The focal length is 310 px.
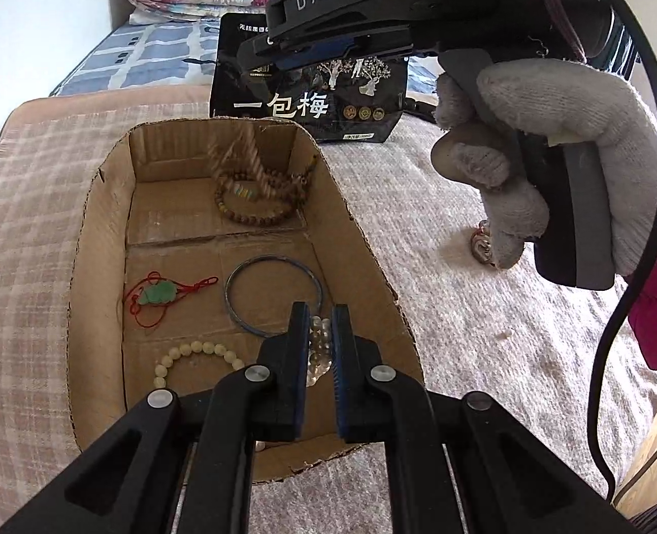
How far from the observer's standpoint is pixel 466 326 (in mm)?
258

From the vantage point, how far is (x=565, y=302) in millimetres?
309

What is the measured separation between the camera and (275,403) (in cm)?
7.6

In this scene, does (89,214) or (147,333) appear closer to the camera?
(89,214)

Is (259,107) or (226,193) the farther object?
(259,107)

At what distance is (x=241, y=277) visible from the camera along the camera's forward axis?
0.23m

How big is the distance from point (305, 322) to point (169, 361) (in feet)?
0.38

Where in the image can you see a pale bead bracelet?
(194, 360)

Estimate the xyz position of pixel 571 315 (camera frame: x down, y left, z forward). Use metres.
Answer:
(0.070, -0.300, 0.299)

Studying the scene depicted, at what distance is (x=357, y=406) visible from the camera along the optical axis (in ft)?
0.25

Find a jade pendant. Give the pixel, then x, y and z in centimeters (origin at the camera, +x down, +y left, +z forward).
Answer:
[158,294], at (2.2, 12.0, 19.9)

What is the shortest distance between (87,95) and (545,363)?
2.285ft

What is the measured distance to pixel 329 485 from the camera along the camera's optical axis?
0.16m

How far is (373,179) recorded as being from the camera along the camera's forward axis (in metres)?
0.34

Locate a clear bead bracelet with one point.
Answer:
[319, 348]

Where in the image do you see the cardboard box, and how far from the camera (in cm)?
(104,237), 17.7 cm

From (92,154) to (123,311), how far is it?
0.696 ft

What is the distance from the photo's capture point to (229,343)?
196mm

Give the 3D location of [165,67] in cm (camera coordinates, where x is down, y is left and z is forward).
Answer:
(-37.1, 31.2, 44.6)

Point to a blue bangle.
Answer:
[271, 292]

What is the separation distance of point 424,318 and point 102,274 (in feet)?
0.80

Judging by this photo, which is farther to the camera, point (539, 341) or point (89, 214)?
point (539, 341)
